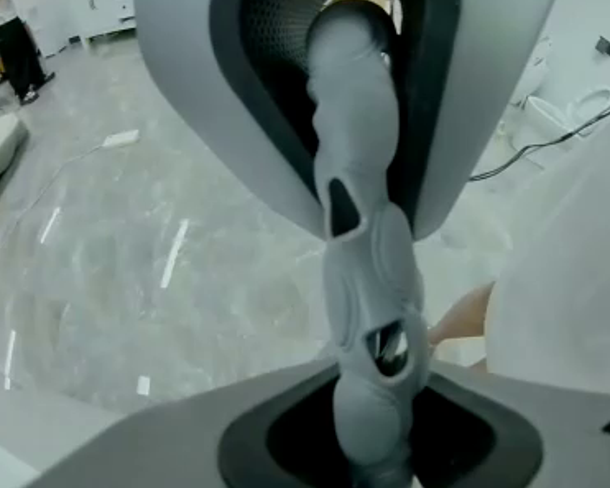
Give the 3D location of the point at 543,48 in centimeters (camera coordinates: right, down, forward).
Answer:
(215.4, -196.5, 126.4)

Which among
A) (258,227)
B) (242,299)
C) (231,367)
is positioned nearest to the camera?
(231,367)

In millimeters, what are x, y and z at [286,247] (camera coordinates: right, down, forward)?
(-74, 13, 1027)

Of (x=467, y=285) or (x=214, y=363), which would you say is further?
(x=467, y=285)

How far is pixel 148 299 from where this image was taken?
926 mm

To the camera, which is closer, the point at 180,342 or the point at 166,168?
the point at 180,342

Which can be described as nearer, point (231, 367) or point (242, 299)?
point (231, 367)

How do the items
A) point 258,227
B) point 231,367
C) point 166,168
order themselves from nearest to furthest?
point 231,367 < point 258,227 < point 166,168

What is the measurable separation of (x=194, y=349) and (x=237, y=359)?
15.8cm

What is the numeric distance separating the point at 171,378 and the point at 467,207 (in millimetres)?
1560

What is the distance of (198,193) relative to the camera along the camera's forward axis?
45.39 inches

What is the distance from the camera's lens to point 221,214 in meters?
1.10

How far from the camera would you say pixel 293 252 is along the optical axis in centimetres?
101.5

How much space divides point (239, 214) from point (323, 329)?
599mm

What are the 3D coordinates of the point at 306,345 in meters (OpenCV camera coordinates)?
(-0.004, 0.355, 0.845)

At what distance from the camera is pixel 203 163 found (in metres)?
1.24

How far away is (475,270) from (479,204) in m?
0.45

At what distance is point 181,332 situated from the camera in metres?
0.87

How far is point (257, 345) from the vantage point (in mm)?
851

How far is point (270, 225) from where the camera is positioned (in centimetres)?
107.2

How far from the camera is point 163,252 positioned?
101.7cm

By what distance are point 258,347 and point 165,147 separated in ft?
3.80

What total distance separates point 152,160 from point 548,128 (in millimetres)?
2543
